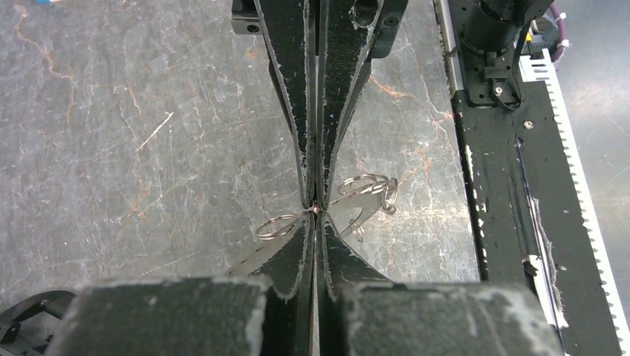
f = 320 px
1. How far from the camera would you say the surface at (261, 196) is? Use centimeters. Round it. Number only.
39
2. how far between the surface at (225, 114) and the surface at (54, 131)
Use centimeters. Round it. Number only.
24
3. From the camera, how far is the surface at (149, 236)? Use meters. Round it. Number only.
0.38
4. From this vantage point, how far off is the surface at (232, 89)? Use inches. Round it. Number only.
17
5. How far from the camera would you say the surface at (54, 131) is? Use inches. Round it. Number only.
17
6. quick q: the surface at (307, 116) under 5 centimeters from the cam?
No
